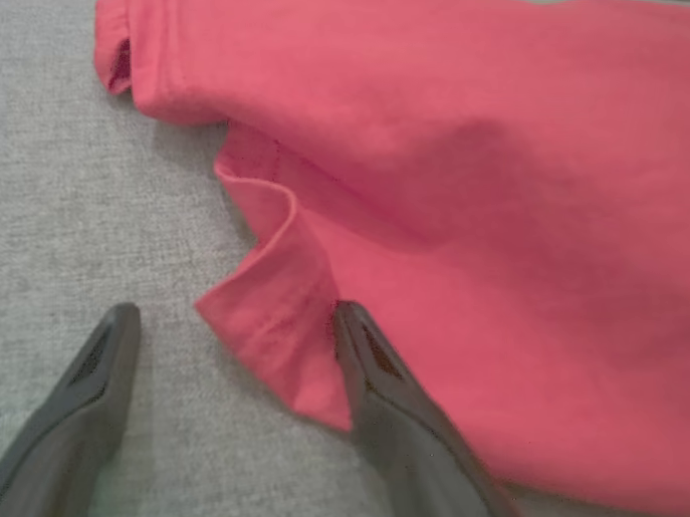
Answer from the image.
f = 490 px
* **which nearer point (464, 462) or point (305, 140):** Point (464, 462)
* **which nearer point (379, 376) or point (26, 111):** Point (379, 376)
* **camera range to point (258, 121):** 12.0 cm
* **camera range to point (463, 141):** 11.8 cm
